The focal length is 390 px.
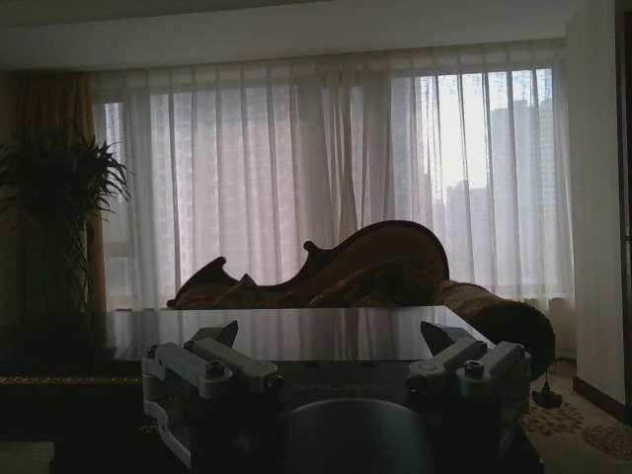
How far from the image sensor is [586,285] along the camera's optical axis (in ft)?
7.174

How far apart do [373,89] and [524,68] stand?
108.8 centimetres

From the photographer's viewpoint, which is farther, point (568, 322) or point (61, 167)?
point (568, 322)

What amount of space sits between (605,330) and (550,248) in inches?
34.53

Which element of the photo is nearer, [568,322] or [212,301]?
[212,301]

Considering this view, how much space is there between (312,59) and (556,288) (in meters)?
2.461

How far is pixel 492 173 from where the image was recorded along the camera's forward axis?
2.780m

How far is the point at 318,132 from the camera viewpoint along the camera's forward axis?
2884mm

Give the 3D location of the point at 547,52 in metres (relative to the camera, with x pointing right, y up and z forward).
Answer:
(1.692, 1.345, 2.741)

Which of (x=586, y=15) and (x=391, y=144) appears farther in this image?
(x=391, y=144)

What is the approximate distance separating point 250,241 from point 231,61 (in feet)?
4.372

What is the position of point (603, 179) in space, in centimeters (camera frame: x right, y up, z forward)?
(151.5, 31.6, 198.2)

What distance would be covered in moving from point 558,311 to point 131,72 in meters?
3.685

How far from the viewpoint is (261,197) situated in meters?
2.925

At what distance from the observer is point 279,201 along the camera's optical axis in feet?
9.562

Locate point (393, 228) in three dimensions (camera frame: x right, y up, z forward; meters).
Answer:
(0.473, 0.066, 2.239)

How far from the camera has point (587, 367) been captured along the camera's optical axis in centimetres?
220.8

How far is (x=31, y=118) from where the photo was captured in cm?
286.4

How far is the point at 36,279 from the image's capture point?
286.7 centimetres

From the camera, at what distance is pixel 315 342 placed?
79.6 cm

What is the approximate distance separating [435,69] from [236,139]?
156.9 centimetres
